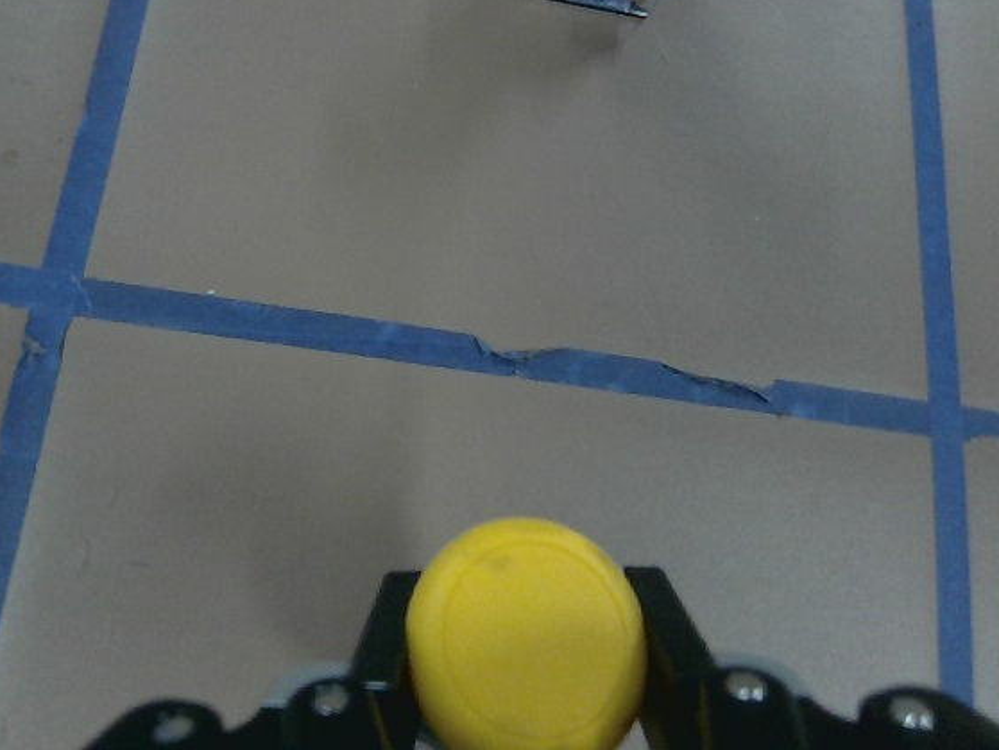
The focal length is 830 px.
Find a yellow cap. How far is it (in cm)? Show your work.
Pixel: (523, 616)
Edges: (409, 634), (643, 634)
Apparent size = 643 − 409 = 234 px
Real size ≈ 3.9 cm
Depth = focal length × real size ÷ apparent size = 830 × 3.9 ÷ 234 = 13.8 cm
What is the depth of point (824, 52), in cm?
25.4
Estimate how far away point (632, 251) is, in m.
0.229
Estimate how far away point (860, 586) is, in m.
0.215
